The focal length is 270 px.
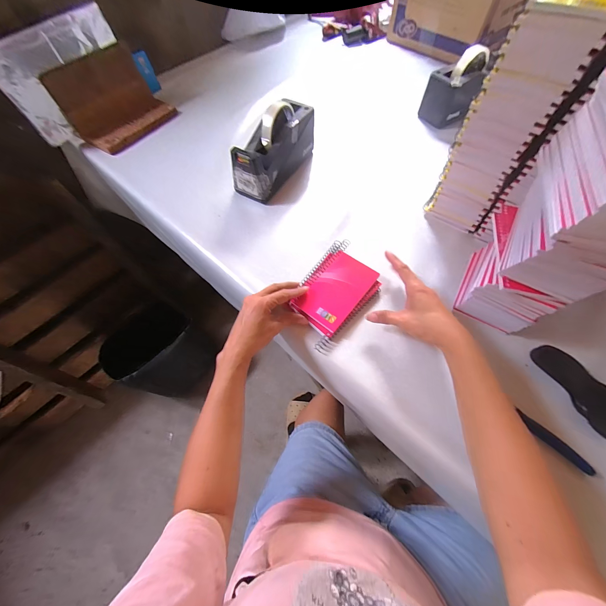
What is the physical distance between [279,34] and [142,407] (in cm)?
144.4

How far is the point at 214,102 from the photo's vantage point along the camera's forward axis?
70.4 centimetres

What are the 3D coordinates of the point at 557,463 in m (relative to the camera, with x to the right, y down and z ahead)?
(0.306, 0.193, 0.321)

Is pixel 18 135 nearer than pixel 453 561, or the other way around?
pixel 453 561

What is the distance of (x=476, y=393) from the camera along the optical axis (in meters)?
0.29

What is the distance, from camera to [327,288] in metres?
0.42

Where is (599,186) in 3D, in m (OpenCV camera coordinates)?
(0.229, -0.090, 0.206)

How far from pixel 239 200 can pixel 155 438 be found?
1066 millimetres

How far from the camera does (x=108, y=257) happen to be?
938 millimetres

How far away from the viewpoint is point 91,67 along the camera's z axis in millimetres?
569

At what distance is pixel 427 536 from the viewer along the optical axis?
1.366 feet

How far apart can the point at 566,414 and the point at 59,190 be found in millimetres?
1193

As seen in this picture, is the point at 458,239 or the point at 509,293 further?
the point at 458,239

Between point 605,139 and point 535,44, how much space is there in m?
0.17

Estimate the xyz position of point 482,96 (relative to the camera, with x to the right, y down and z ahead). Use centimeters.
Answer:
(23.1, -26.5, 34.3)

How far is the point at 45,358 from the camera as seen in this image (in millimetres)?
906

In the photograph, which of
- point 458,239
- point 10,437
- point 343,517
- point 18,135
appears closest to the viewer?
point 343,517

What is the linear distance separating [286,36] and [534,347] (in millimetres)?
1095

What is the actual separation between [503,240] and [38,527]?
5.051 ft

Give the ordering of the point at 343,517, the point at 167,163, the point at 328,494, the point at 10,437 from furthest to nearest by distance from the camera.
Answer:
the point at 10,437, the point at 167,163, the point at 328,494, the point at 343,517

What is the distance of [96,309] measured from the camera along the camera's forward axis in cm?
98.0

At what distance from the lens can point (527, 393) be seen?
1.183ft

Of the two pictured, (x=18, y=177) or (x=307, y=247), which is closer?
(x=307, y=247)
